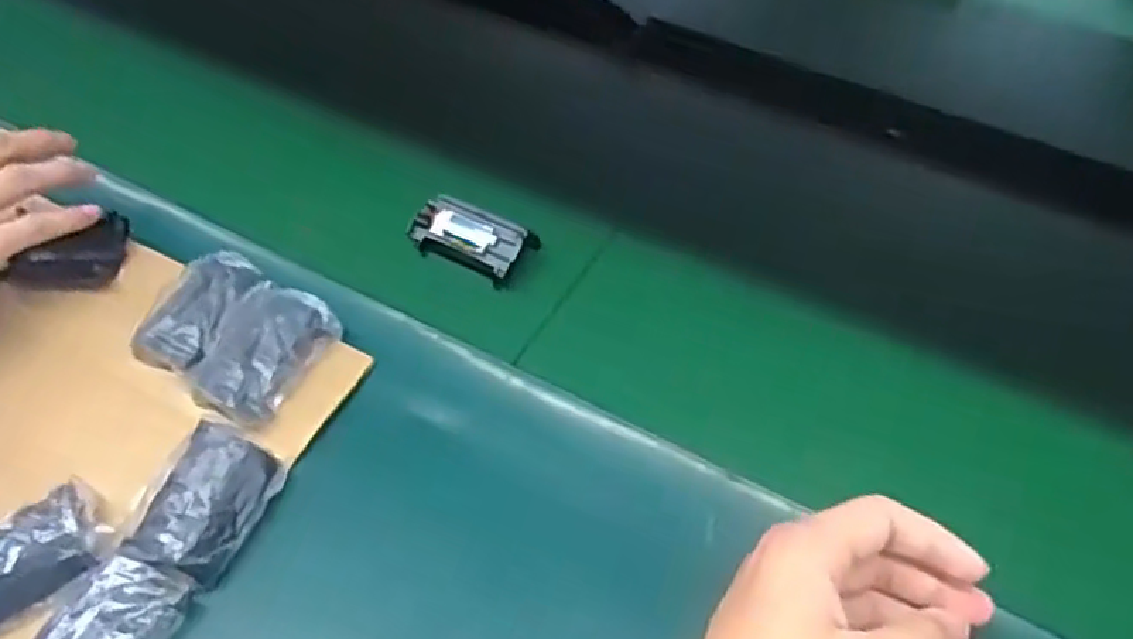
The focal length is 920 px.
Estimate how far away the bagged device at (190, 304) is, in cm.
51.6
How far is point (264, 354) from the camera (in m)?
0.486
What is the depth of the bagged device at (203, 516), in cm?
44.6
